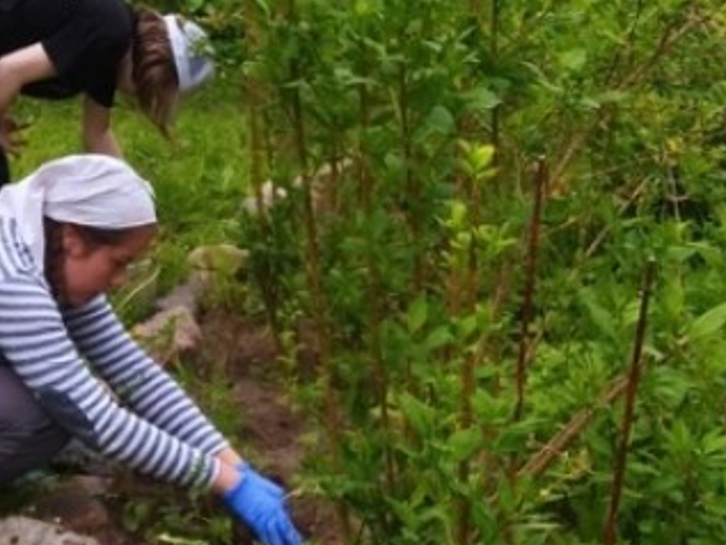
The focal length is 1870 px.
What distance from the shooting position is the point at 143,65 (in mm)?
4502

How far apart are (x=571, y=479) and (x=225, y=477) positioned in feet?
3.16

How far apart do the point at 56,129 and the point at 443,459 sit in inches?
204

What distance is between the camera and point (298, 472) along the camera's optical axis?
3.34 m

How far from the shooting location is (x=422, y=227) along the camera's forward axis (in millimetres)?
2820

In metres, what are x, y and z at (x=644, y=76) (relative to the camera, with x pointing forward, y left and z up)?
(3.09, -0.45, 0.31)

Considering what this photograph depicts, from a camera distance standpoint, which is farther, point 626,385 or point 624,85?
point 624,85

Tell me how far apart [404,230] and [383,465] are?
1.77ft

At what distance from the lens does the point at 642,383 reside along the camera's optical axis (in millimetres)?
2030

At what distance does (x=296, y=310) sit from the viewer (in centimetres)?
396

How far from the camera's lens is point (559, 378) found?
2.44 meters

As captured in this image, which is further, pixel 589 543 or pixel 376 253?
pixel 376 253

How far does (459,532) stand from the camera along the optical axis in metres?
1.90

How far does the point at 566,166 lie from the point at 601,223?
0.54 meters

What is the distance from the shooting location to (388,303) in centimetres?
307

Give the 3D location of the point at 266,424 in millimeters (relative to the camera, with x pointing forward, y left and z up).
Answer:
(4040, 207, -328)

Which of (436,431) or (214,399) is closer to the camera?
(436,431)

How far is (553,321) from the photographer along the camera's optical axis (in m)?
2.79

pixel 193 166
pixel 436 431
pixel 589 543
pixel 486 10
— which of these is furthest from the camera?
pixel 193 166

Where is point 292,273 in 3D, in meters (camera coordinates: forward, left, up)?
(3.98, 0.15, 0.00)

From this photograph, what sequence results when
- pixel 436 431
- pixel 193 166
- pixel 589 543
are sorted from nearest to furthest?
pixel 436 431 < pixel 589 543 < pixel 193 166

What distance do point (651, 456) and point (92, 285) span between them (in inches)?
60.2

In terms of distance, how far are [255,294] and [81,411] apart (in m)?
1.21
